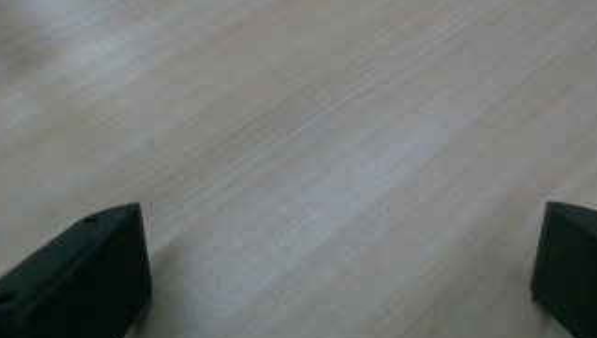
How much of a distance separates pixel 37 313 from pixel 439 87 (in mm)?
121

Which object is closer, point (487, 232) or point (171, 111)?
point (487, 232)

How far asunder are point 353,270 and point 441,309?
0.023 metres

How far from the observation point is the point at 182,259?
10.3cm

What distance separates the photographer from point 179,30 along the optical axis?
14.5 cm

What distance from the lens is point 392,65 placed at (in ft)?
0.443

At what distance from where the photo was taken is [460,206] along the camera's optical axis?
109 mm

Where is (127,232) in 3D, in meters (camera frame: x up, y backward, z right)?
(-0.012, -0.078, -0.033)

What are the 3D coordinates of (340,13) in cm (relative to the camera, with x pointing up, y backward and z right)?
(5.7, -14.8, 1.6)

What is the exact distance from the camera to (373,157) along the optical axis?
117 mm

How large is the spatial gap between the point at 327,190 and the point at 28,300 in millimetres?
74

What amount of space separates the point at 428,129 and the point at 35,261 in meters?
0.104

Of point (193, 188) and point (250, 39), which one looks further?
point (250, 39)

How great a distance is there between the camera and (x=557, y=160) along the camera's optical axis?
0.116m

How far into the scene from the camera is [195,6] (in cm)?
15.1

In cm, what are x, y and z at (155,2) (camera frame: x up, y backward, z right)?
(6.2, -15.2, -5.3)

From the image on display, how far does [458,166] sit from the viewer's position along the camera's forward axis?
0.115 metres

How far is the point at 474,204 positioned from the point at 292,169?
52 mm

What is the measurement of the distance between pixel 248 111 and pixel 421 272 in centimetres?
7.0

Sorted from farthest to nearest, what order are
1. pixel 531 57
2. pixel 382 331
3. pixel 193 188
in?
1. pixel 531 57
2. pixel 193 188
3. pixel 382 331

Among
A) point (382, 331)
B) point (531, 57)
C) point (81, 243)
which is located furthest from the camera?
point (531, 57)

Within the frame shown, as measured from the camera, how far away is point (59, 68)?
13.6 centimetres

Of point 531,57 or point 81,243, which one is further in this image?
point 531,57
